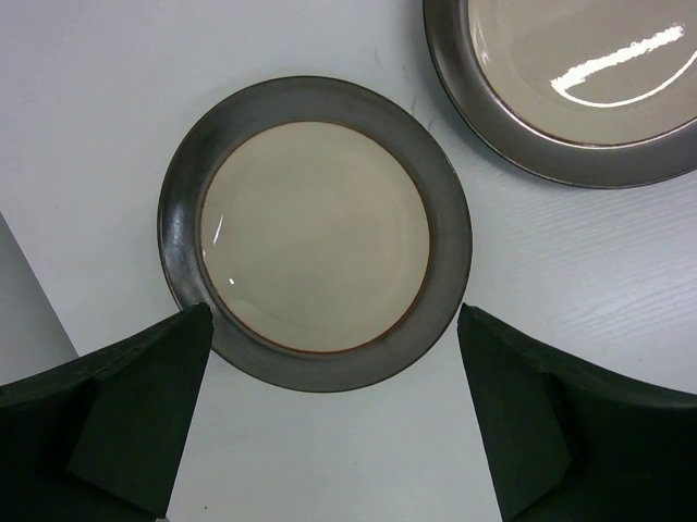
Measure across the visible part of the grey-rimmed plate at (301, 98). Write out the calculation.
Actual size ≈ 22.2 cm
Edges: (215, 106), (415, 359)
Apparent size = √((415 − 215)² + (359 − 106)²) = 323 px
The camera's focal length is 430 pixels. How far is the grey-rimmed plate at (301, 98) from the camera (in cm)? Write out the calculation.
Depth = focal length × actual size / apparent size = 430 × 22.2 / 323 = 29.6 cm
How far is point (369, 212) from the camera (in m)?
0.31
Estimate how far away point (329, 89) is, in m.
0.27
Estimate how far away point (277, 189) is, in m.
0.32
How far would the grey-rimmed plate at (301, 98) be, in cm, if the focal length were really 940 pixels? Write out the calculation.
Depth = focal length × actual size / apparent size = 940 × 22.2 / 323 = 64.6 cm
